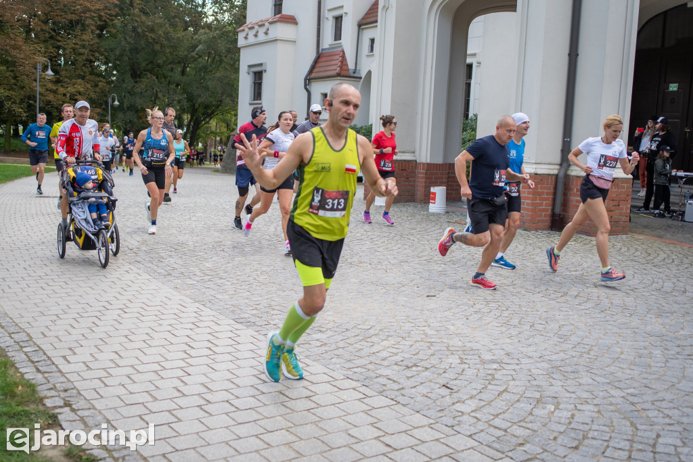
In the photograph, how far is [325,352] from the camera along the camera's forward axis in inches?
201

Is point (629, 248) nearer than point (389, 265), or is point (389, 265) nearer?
point (389, 265)

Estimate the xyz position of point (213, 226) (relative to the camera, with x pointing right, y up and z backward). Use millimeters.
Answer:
(-2468, 75, -12172)

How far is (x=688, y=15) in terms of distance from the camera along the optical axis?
60.4 ft

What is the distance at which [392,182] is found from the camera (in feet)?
14.4

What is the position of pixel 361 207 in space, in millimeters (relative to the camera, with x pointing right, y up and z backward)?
(364, 592, -16406)

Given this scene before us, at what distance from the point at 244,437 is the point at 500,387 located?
1844 mm

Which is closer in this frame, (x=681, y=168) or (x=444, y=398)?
(x=444, y=398)

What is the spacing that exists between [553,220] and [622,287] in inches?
195

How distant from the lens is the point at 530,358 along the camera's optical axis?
5.10m

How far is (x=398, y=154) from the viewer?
17000 mm

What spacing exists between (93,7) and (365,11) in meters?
21.9

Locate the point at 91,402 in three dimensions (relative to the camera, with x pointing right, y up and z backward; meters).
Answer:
(-1.53, -1.03, -3.95)

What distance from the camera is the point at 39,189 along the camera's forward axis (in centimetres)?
1703

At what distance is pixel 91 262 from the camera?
8.46 m

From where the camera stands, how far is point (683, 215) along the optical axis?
1493cm

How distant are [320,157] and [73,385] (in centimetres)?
215

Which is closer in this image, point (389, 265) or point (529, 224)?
point (389, 265)

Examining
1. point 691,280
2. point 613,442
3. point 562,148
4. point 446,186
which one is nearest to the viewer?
point 613,442

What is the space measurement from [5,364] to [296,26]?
30.6 metres

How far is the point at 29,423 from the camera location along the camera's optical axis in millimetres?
3586

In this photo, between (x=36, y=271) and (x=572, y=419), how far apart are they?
20.6ft

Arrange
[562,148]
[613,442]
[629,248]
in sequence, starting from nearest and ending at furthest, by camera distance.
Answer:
[613,442]
[629,248]
[562,148]
